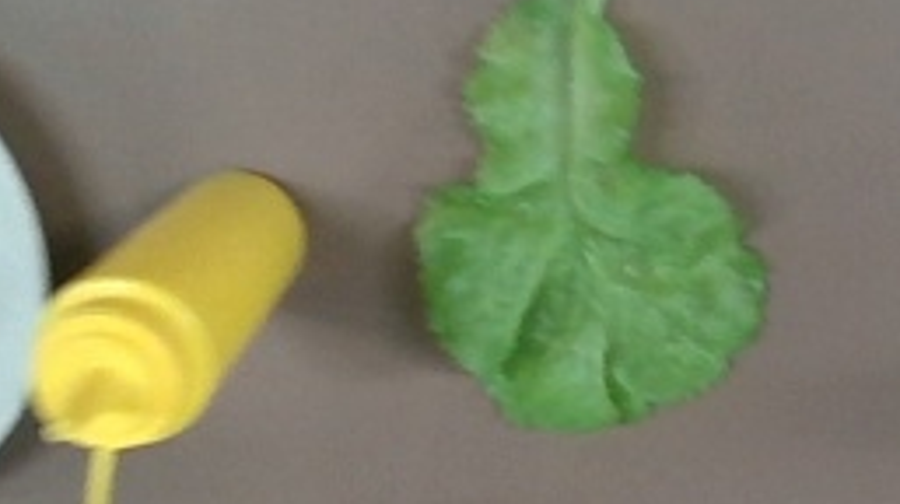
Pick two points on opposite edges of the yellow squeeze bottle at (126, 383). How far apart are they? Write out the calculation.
Physical size ≈ 4.6 cm
Edge pixels: (35, 337), (198, 419)
Size in pixels = √((198 - 35)² + (419 - 337)²) = 182 px
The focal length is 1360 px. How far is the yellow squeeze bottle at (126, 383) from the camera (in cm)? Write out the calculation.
Depth = focal length · physical size / size in pixels = 1360 · 4.6 / 182 = 34.4 cm
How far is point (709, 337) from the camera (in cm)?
48.4
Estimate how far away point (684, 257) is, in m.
0.47
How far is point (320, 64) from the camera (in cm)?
46.8
